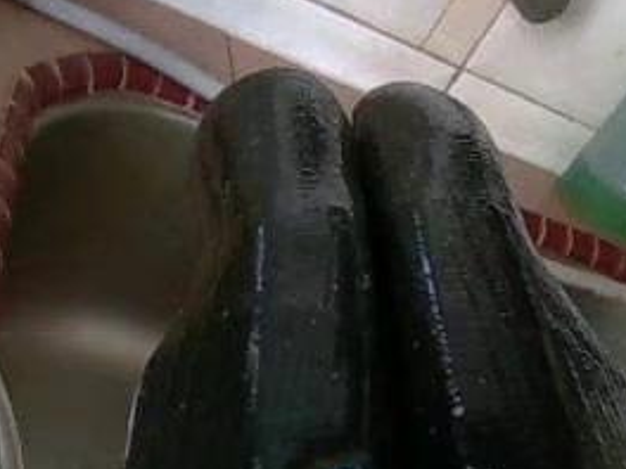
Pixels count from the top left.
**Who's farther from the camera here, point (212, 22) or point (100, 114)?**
point (212, 22)

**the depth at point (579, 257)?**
21.7 inches

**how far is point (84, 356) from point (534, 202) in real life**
10.6 inches

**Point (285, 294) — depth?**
2.6 inches

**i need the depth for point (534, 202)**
22.1 inches

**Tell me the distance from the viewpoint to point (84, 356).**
18.6 inches

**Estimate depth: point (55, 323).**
18.0 inches

